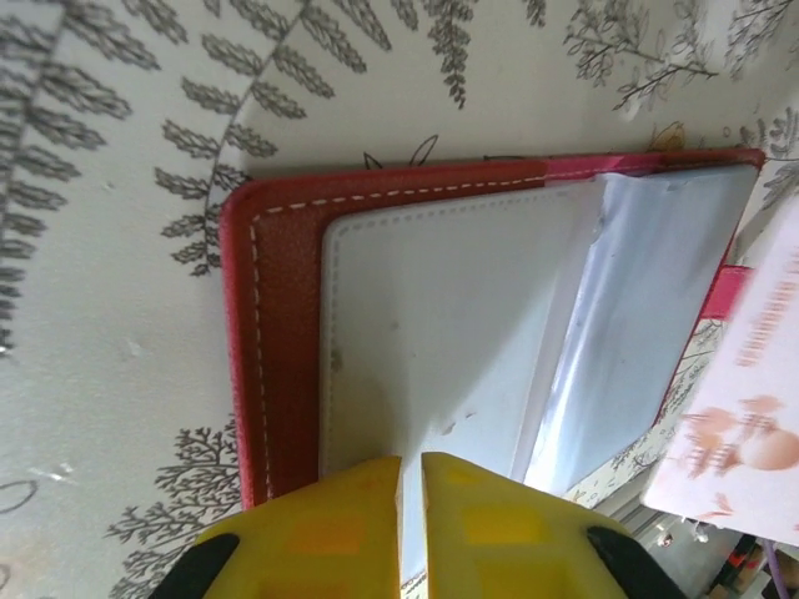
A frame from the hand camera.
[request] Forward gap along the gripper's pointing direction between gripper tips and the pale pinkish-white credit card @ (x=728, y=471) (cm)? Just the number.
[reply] 1.8
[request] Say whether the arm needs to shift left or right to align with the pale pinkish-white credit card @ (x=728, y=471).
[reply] right
